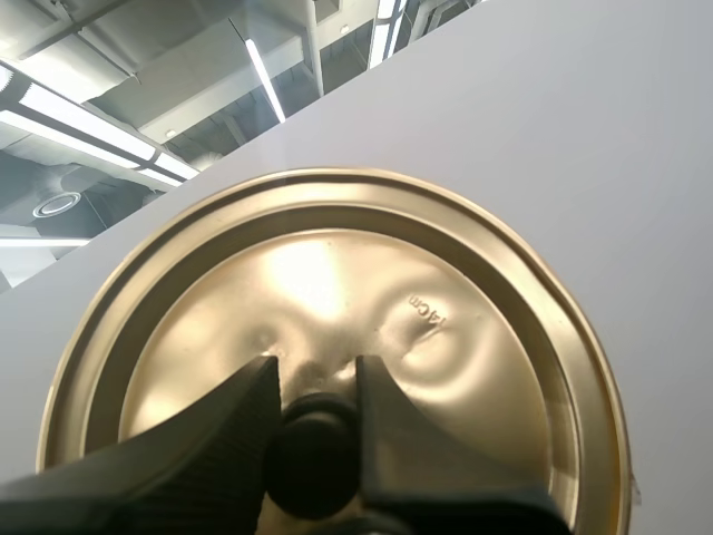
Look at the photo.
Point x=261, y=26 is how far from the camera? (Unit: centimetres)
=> around 215.6 cm
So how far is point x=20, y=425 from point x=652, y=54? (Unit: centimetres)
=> around 57.5 cm
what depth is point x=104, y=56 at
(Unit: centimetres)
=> around 187.2 cm
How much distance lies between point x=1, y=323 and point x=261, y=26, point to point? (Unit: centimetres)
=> around 221.4 cm
